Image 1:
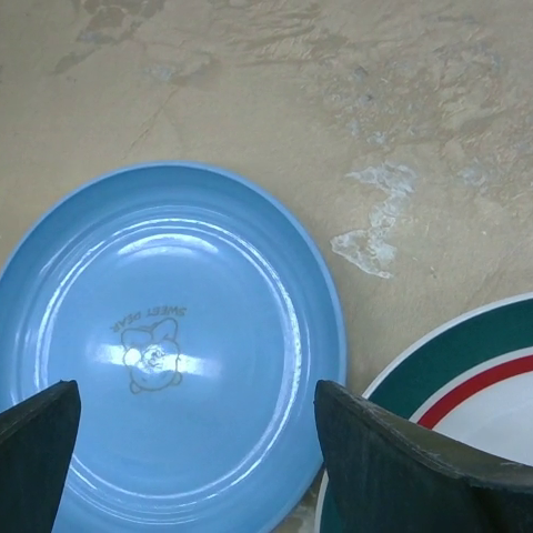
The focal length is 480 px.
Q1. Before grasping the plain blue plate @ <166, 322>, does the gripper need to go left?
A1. Yes.

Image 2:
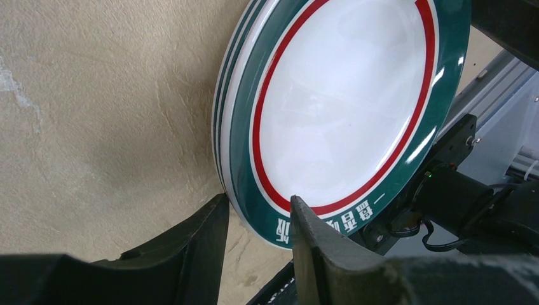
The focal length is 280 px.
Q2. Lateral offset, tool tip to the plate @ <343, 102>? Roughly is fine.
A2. It comes to 6 cm right.

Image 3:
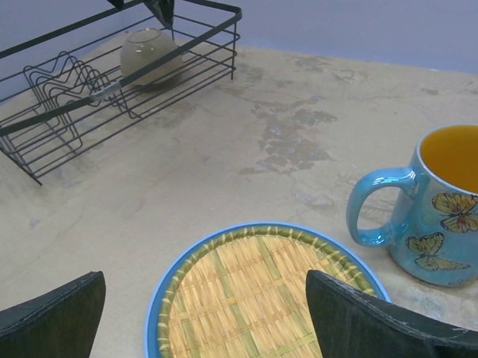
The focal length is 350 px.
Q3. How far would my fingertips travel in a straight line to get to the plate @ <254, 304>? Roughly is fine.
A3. Looks like 17 cm.

